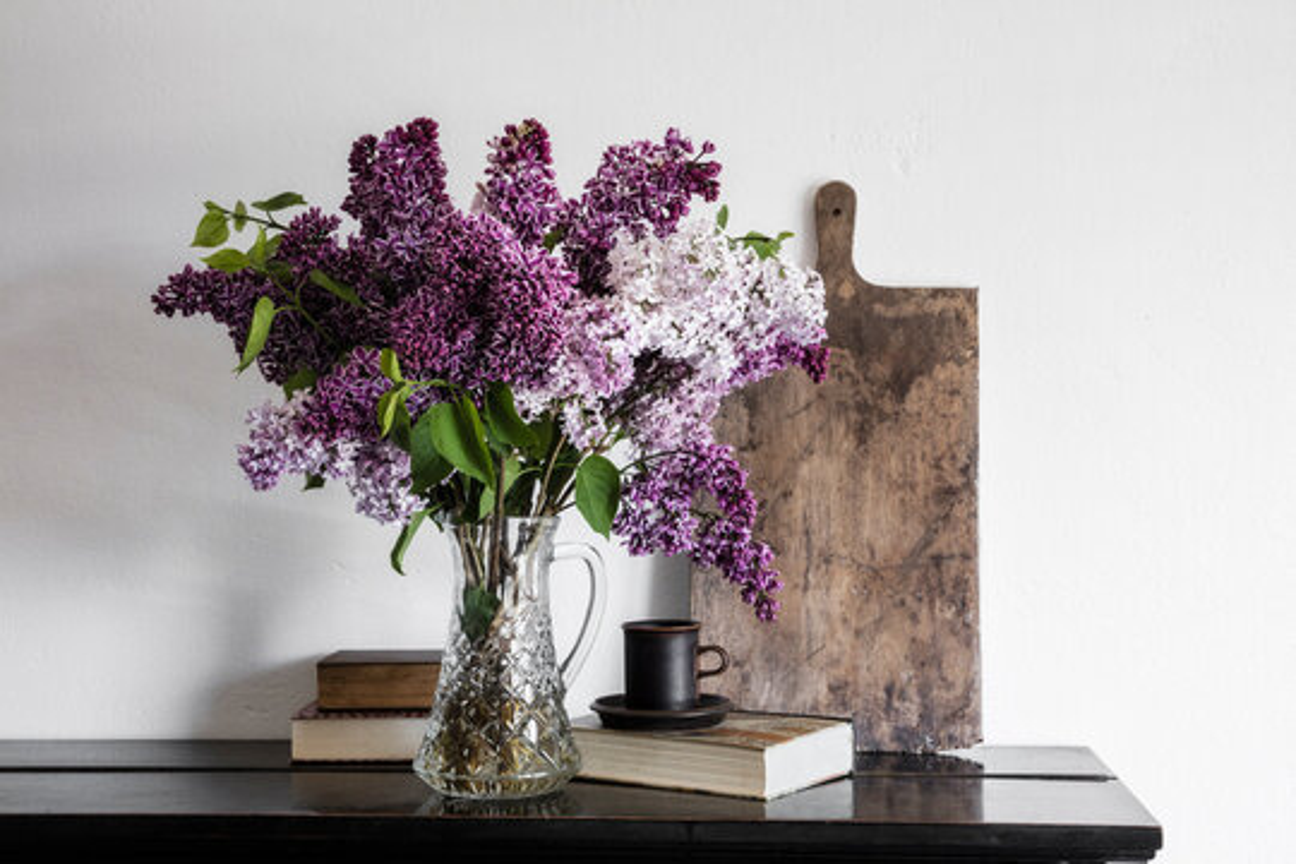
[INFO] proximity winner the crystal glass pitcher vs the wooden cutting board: the crystal glass pitcher
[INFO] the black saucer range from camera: 169 cm
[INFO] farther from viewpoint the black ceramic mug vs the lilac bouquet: the black ceramic mug
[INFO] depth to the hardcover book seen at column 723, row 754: 165 cm
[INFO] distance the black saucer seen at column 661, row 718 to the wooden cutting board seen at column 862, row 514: 34 cm
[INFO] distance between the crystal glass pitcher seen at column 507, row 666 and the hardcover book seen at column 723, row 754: 19 cm
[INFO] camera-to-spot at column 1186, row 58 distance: 195 cm
